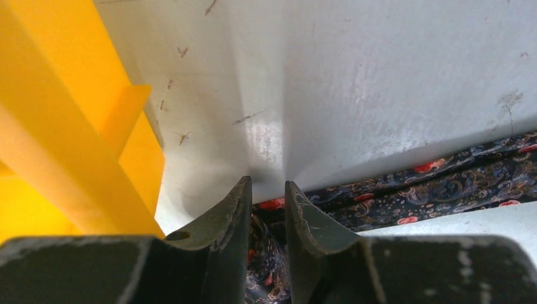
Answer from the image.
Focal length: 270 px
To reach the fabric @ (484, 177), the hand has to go right.
